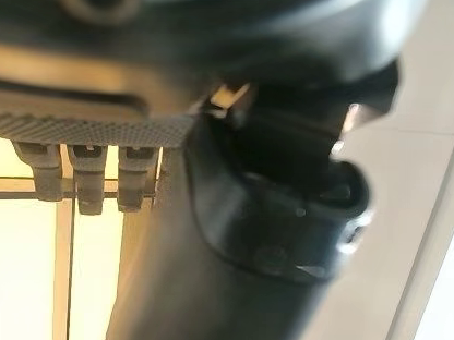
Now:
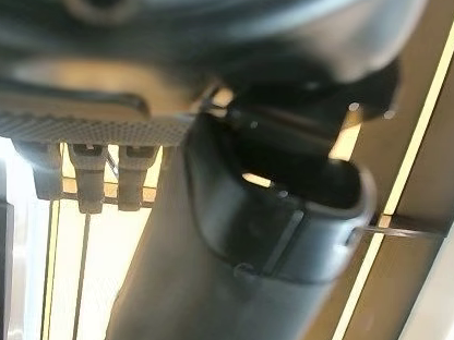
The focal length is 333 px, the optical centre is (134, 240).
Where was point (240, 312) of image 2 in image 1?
on the gripper
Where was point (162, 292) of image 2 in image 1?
on the gripper
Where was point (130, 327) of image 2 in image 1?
on the gripper
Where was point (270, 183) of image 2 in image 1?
on the gripper
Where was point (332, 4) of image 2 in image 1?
on the gripper
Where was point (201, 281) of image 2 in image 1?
on the gripper
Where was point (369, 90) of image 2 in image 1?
on the gripper
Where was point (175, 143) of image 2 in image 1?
on the gripper
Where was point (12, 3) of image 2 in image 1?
on the gripper
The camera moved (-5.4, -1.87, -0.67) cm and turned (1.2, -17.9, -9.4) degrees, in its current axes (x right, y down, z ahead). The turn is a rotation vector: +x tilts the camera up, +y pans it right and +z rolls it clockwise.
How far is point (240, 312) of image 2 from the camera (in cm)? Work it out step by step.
Match in image 1: it moves with the camera, so can't triangulate
Depth ≈ 5.6 cm
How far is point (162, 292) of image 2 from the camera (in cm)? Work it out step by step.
Match in image 1: it moves with the camera, so can't triangulate
Depth ≈ 6.2 cm
